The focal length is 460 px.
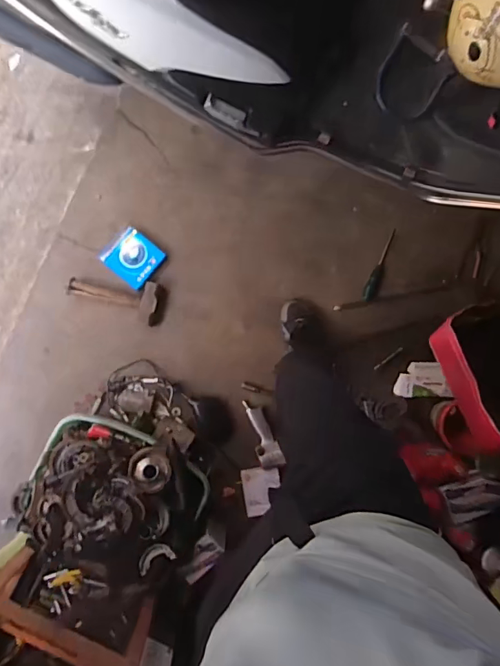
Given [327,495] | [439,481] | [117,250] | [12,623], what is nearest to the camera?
[327,495]

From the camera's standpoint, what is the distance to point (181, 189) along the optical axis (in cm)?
139.1

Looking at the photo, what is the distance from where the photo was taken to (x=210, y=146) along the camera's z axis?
1375 mm

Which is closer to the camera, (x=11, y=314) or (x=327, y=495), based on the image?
(x=327, y=495)

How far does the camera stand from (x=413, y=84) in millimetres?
1111

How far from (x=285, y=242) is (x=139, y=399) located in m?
0.648

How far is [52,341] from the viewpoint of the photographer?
138.3 cm

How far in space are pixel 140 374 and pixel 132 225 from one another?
452mm

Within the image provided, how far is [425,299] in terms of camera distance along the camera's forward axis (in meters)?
1.431

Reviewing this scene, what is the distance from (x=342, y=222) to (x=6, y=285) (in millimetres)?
1046

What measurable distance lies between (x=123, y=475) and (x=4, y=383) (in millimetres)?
539

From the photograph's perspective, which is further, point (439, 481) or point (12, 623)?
point (439, 481)

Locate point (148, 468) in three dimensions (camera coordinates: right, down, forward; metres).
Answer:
(-0.253, 0.339, 1.155)

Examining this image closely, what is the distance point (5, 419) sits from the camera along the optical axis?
4.628ft

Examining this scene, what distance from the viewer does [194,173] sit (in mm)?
1383

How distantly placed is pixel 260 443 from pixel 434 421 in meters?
0.530

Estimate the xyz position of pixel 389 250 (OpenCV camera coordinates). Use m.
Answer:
(0.438, -0.259, 1.449)

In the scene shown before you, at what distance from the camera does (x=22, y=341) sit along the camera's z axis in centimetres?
139.1

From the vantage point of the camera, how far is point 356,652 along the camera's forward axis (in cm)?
26.3

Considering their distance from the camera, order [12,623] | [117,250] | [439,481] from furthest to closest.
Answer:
[117,250]
[439,481]
[12,623]

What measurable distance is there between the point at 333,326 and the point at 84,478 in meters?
0.812

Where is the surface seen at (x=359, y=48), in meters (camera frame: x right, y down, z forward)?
(0.255, -0.664, 1.072)
